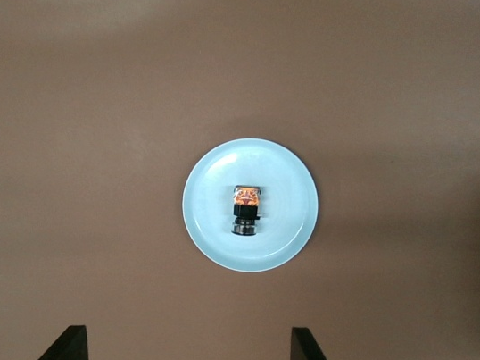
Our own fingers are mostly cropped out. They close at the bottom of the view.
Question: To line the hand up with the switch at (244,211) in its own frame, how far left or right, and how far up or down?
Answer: 56 mm to the right, 41 mm up

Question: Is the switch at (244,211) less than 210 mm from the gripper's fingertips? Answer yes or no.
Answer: no

